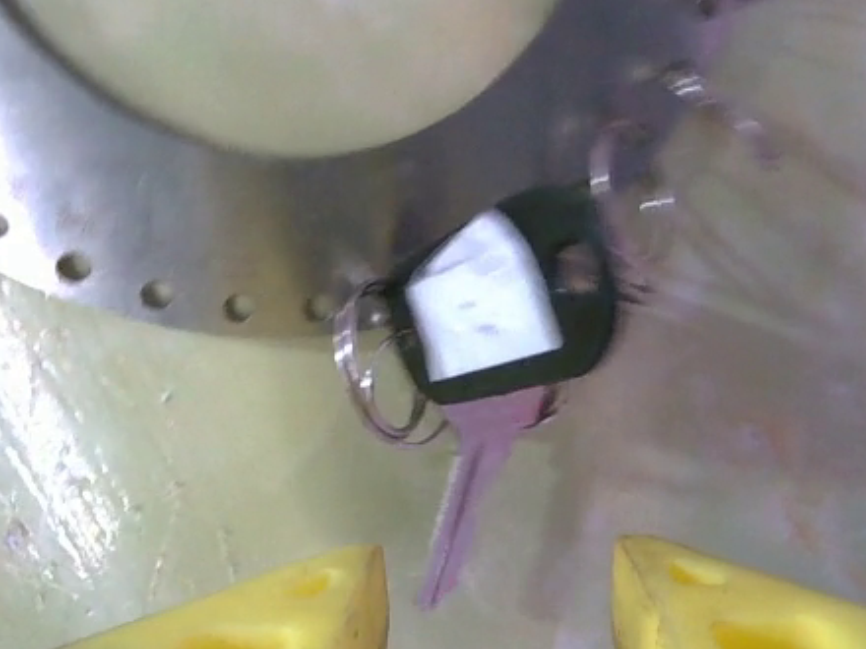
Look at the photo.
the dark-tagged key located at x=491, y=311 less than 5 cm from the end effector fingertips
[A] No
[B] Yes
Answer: [B]
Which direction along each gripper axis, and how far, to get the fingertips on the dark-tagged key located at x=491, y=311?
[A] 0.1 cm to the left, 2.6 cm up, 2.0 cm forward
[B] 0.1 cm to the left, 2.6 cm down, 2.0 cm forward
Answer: [A]
